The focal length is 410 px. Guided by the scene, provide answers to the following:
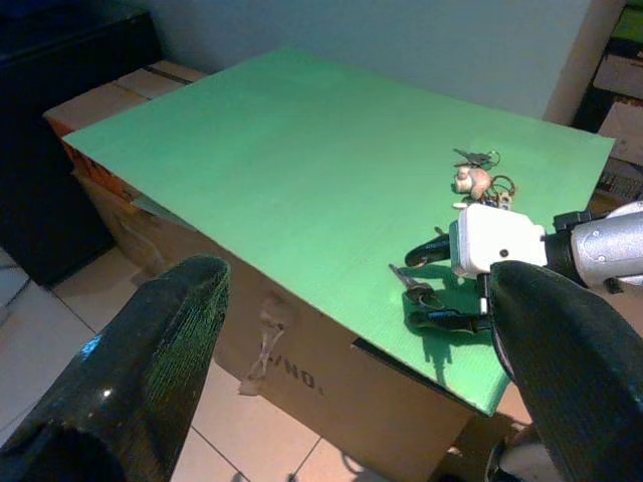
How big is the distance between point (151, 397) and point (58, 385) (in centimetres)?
1.3

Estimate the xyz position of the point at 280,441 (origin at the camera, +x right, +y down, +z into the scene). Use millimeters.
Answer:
(-89, 379, 789)

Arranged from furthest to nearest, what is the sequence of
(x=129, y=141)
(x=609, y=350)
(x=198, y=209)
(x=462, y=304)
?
1. (x=129, y=141)
2. (x=198, y=209)
3. (x=462, y=304)
4. (x=609, y=350)

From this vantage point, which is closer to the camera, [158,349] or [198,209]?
[158,349]

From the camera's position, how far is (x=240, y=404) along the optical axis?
82.7 cm

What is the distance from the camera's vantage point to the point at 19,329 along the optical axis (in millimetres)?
909

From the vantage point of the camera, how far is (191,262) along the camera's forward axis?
0.09 metres

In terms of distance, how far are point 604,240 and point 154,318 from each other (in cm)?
28.7

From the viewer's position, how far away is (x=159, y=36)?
3.075 ft

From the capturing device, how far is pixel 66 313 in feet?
3.08

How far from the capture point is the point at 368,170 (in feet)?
1.65

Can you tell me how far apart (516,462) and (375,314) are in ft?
0.87

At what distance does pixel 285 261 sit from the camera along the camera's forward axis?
39.8 centimetres

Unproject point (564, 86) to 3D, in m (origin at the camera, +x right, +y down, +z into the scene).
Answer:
(0.342, -0.230, 0.581)

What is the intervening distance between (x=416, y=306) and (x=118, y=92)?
80.0cm

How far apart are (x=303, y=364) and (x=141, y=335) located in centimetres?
51.2

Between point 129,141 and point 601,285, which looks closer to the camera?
point 601,285

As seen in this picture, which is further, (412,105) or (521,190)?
(412,105)

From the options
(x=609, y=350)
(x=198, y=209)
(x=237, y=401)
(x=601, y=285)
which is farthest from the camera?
(x=237, y=401)

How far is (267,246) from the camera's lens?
1.348 feet

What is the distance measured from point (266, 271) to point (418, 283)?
0.470 feet

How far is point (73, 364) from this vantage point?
0.199ft

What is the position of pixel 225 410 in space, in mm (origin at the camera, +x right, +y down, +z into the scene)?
(-203, 331, 819)
